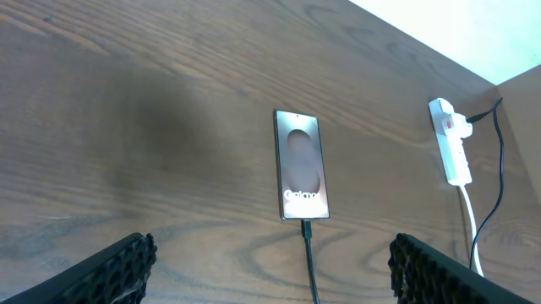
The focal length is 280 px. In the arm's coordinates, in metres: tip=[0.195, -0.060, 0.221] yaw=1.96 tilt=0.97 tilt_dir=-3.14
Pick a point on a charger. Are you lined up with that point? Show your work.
Charger: at (306, 234)
Spot straight below the gripper: (162, 262)
Error right in the picture ≈ 0.177 m
Error up in the picture ≈ 0.040 m
Picture right, in the arm's axes = (cos(yaw), sin(yaw)) = (cos(1.96), sin(1.96)) = (-0.379, 0.925)
Picture up, in the arm's axes = (-sin(yaw), cos(yaw)) = (-0.925, -0.379)
Move = error right × picture right + error up × picture up = 0.177 × (-0.379, 0.925) + 0.040 × (-0.925, -0.379) = (-0.104, 0.149) m
New position = tip + move = (0.195, -0.060) + (-0.104, 0.149) = (0.091, 0.089) m
Length of the move = √((-0.104)² + 0.149²) = 0.182 m
Lined up (within 0.02 m)? 0.182 ≥ 0.02, so no
